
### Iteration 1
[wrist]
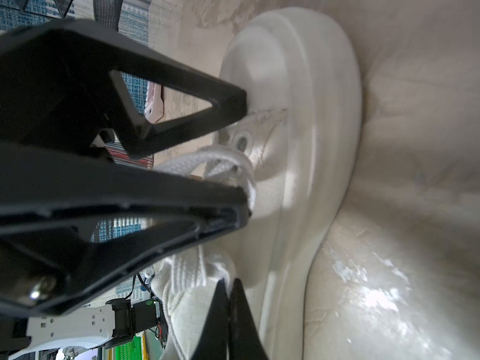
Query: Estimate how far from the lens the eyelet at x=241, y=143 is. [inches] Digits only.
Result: 3.9
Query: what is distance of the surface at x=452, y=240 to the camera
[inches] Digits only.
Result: 3.2
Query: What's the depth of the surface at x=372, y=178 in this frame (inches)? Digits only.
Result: 4.0
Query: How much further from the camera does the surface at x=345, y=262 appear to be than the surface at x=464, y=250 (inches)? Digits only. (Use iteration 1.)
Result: 1.4

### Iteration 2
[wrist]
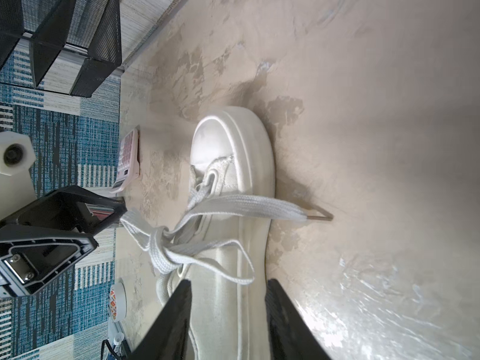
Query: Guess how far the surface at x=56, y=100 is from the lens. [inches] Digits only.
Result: 22.1
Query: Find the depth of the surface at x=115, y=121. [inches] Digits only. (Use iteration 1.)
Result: 4.0
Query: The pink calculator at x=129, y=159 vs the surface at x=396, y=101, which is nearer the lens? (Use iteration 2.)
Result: surface at x=396, y=101
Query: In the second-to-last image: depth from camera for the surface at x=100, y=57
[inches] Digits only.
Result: 3.2
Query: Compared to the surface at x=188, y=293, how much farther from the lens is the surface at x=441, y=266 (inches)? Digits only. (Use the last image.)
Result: 1.0
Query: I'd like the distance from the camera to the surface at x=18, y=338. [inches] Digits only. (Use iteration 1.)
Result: 10.3
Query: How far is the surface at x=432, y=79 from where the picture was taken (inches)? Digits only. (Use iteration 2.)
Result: 4.6
